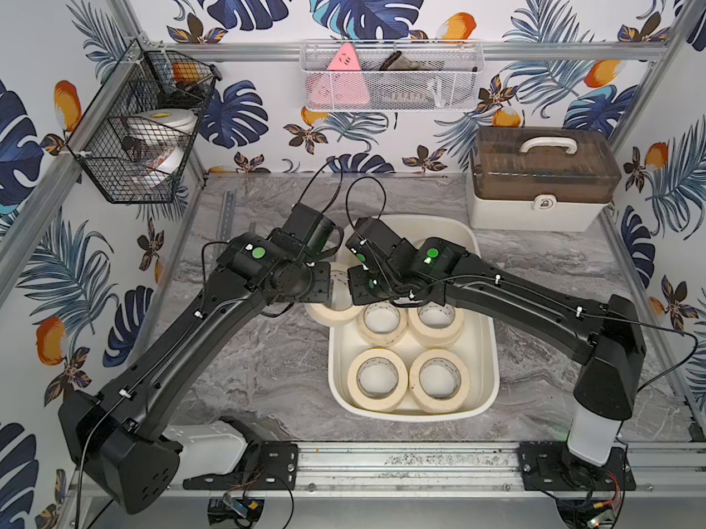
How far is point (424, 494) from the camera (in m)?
0.74
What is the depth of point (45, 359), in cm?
69.3
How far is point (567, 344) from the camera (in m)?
0.47
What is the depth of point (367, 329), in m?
0.90
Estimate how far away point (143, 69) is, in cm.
92.6
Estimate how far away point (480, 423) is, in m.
0.81
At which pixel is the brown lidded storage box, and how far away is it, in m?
(547, 180), 0.984 m
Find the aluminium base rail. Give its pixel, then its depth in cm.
(466, 469), 76.9 cm
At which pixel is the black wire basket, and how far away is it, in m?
(132, 143), 0.958 m
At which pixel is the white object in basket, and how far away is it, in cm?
(154, 136), 82.2 cm
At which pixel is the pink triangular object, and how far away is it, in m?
(343, 84), 0.886 m
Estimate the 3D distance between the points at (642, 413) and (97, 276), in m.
1.11
